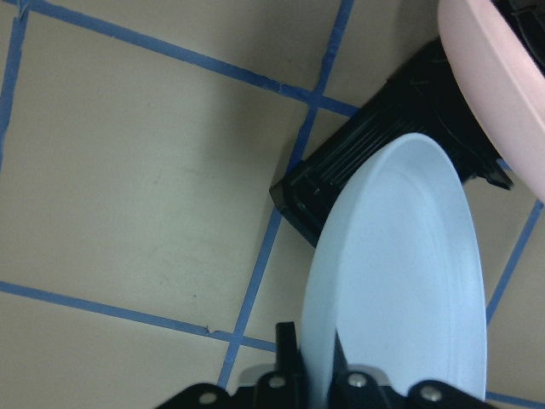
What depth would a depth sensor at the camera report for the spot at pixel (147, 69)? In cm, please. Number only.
31.5

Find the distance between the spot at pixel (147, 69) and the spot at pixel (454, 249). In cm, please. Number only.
26.1

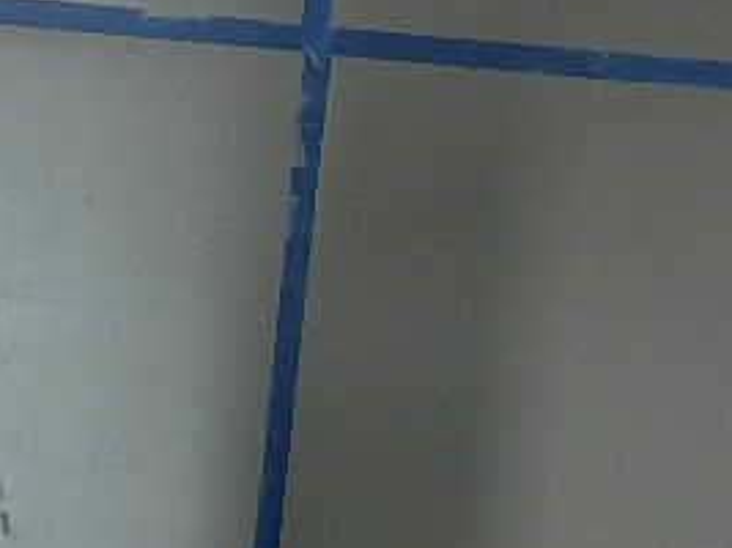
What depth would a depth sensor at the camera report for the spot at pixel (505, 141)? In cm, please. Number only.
48.2

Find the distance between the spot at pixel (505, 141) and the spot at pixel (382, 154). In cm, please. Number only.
4.6

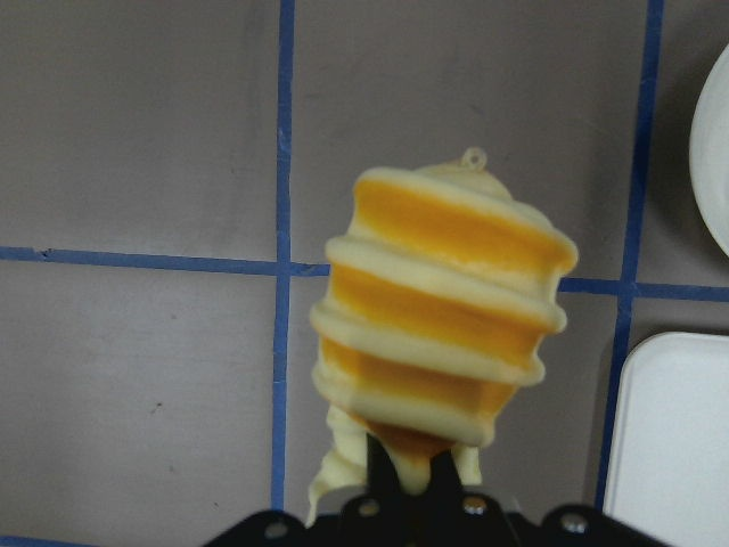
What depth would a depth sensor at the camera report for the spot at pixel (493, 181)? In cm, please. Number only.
14.6

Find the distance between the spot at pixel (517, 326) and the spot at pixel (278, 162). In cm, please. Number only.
26.4

